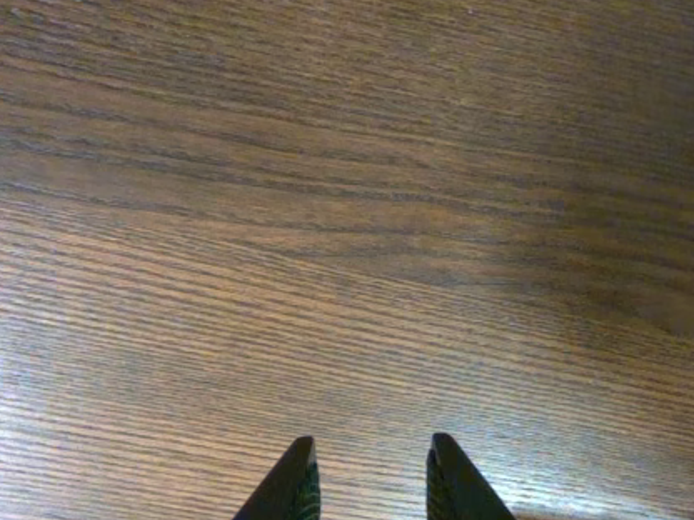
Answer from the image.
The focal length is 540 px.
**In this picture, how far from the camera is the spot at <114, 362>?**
14.6 centimetres, roughly.

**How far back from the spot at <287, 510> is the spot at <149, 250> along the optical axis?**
Depth difference is 7.5 centimetres.

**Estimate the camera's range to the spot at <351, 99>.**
Roughly 14.0 centimetres from the viewpoint.

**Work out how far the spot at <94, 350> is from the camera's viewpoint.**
Roughly 14.6 centimetres.

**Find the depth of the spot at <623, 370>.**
Around 15.5 centimetres.

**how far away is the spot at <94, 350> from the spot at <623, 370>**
14.9 centimetres or so.

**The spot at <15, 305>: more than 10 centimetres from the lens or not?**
Yes

